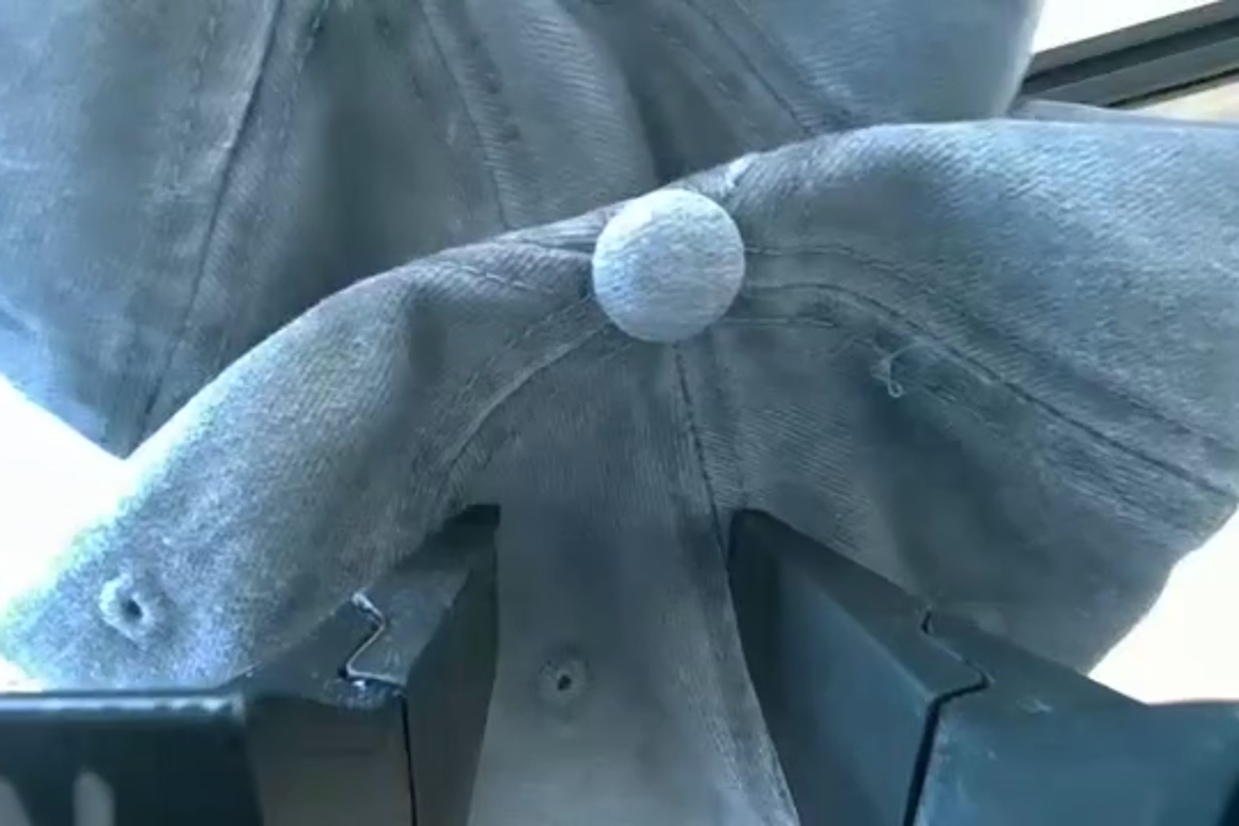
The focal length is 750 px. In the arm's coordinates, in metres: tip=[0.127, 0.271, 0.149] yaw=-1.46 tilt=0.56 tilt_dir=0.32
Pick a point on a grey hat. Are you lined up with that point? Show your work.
Grey hat: at (744, 393)
Spot straight below the gripper: (631, 549)
Gap right in the picture ~ 0.016 m
Gap up in the picture ~ 0.020 m
Picture right, in the arm's axes = (cos(yaw), sin(yaw)) = (cos(-1.46), sin(-1.46)) = (0.111, -0.994)
Picture up, in the arm's axes = (-sin(yaw), cos(yaw)) = (0.994, 0.111)
Move = gap right * picture right + gap up * picture up = 0.016 * (0.111, -0.994) + 0.020 * (0.994, 0.111) = (0.022, -0.014) m
New position = tip + move = (0.127, 0.271) + (0.022, -0.014) = (0.149, 0.257) m
Length of the move = sqrt(0.022**2 + (-0.014)**2) = 0.026 m
Lined up (within 0.02 m)? 0.026 >= 0.02, so no
